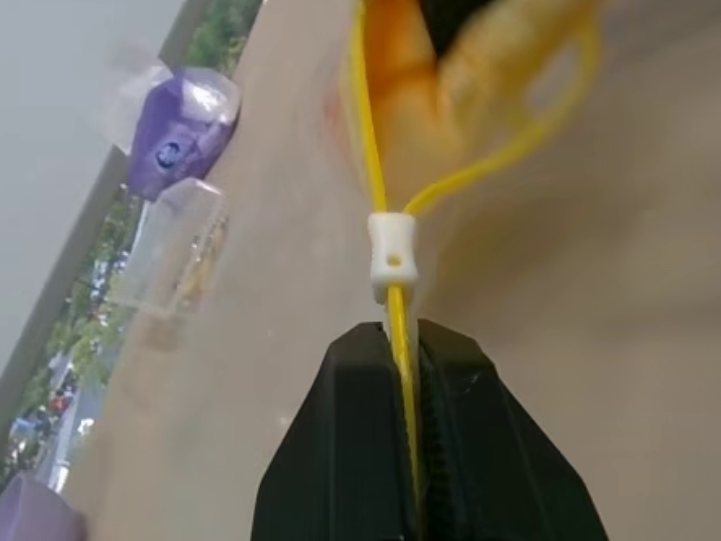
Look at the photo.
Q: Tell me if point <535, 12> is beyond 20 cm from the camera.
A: No.
